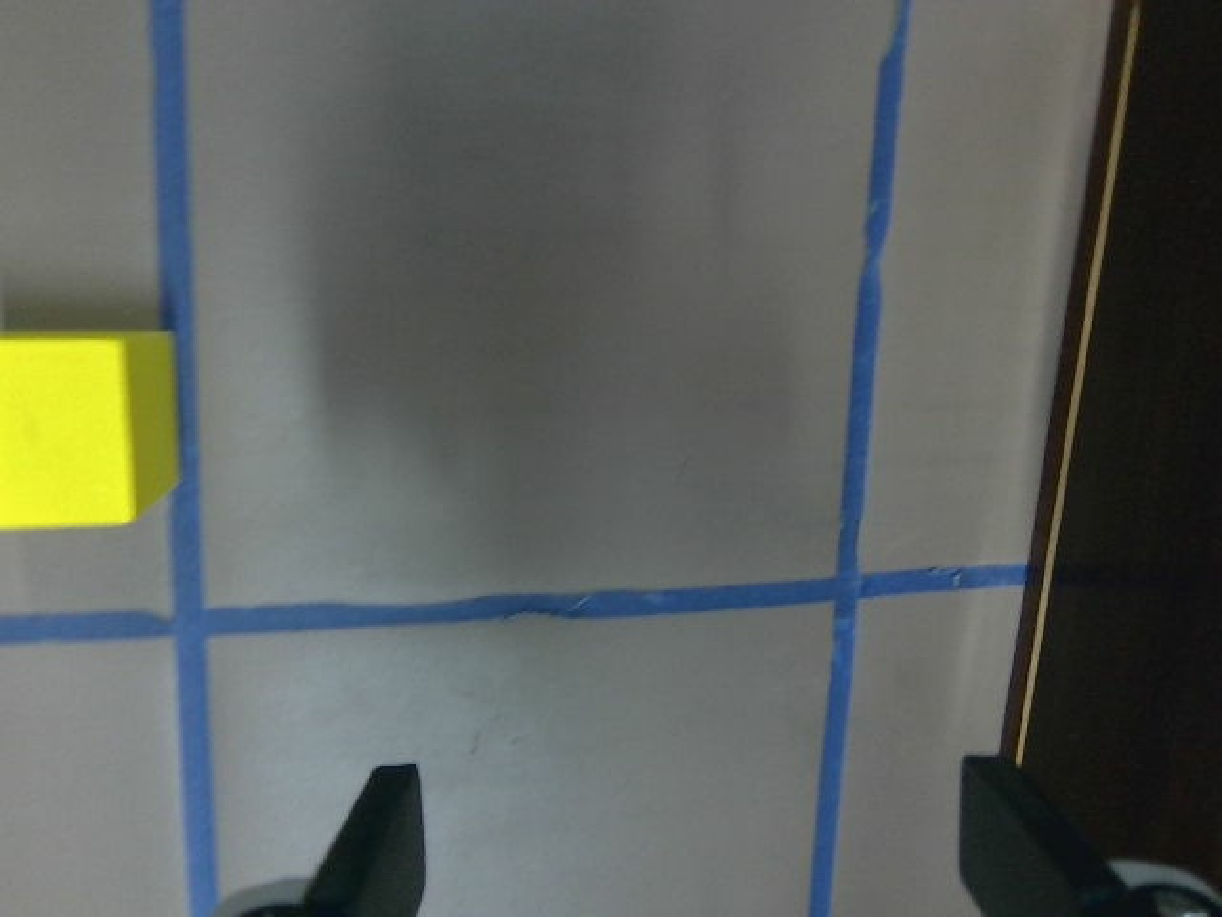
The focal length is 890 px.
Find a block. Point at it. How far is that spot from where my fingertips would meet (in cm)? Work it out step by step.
Where the fingertips would meet: pixel (684, 779), depth ≈ 16.0 cm
Block: pixel (86, 396), depth ≈ 23.2 cm
Forward = object depth - fingertip depth = 23.2 - 16.0 = 7.2 cm
Right of the fingertips ≈ -15.2 cm
Down from the fingertips ≈ -7.5 cm
Distance = sqrt(forward^2 + right^2 + down^2) = sqrt(7.2^2 + (-15.2)^2 + (-7.5)^2) = 18.4 cm
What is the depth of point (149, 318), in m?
0.277
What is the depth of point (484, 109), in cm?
28.8
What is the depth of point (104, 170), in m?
0.267
